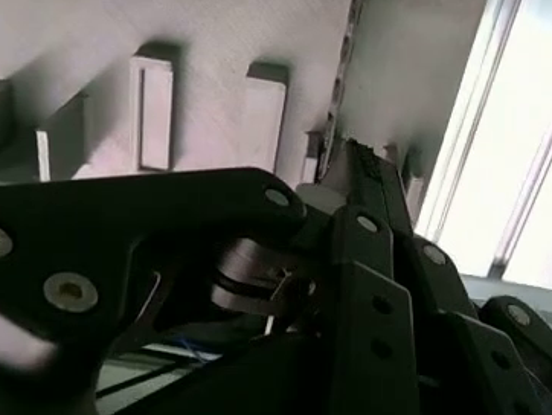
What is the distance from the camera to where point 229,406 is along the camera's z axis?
75 mm

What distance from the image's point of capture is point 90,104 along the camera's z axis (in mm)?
279

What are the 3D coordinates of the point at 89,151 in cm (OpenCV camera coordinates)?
(-8.7, -2.6, 29.1)

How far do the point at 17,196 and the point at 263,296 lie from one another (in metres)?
0.046

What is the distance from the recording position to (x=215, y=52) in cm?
26.0

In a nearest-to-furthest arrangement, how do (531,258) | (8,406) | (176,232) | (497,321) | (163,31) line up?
(8,406), (176,232), (497,321), (163,31), (531,258)

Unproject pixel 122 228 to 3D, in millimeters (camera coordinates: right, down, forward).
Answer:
(-23, 3, 92)

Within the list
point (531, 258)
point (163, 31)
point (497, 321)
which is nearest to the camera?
point (497, 321)

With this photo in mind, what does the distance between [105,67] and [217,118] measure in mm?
52

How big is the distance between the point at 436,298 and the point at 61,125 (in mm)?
196

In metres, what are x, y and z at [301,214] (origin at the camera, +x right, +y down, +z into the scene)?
(0.005, 0.001, 0.121)

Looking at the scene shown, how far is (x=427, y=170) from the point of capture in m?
0.278

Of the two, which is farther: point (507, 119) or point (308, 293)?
point (507, 119)

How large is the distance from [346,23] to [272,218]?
152mm

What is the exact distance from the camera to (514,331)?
0.116m

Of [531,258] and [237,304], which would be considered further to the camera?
[531,258]

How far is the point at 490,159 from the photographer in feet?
0.909

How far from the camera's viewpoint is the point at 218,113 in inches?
10.76

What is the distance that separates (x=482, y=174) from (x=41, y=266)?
0.788 feet

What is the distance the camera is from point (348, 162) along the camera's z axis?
159 millimetres

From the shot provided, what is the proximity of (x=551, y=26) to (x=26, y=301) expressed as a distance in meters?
0.239

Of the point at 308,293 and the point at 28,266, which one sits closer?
the point at 28,266

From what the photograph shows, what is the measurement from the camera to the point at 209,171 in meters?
0.118
